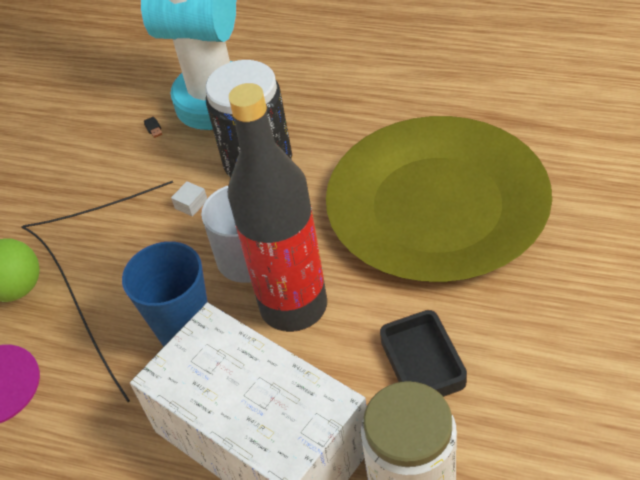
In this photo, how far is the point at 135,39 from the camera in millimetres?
1329

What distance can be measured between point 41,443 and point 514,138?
635 millimetres

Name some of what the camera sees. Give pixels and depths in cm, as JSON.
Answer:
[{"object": "plug", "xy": [153, 126], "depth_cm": 118.9}]

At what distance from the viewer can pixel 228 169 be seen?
43.38 inches

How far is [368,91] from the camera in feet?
3.929

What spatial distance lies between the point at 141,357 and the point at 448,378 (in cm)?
32.7

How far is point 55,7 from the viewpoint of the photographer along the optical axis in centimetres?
140.6

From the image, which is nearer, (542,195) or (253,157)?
(253,157)

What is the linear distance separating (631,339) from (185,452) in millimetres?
462

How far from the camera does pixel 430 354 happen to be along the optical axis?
921mm

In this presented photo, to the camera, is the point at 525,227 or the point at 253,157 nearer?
the point at 253,157

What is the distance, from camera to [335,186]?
1064mm

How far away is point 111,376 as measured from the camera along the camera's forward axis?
3.109ft

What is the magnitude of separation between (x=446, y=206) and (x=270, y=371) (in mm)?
338

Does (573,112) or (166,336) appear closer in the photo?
(166,336)

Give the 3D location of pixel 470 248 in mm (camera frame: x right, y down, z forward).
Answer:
(168, 9, 1001)

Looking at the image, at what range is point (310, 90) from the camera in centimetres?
121.2

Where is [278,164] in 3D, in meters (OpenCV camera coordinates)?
(-0.037, -0.068, 0.805)
